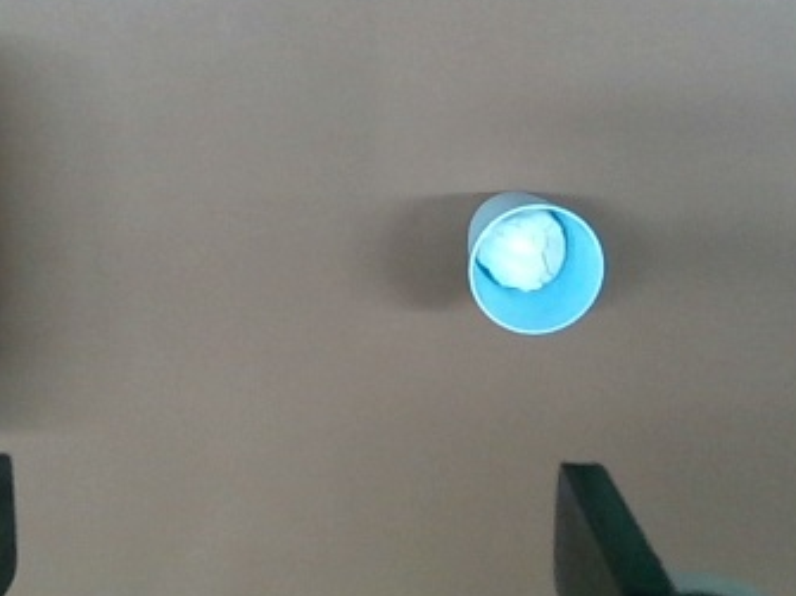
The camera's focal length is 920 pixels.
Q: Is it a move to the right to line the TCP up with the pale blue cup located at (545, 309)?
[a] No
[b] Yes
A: [b]
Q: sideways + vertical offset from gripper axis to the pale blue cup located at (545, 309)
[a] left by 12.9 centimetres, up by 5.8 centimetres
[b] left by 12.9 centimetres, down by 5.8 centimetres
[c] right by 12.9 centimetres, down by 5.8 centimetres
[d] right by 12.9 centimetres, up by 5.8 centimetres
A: [c]
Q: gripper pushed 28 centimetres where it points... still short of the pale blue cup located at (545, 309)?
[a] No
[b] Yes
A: [b]
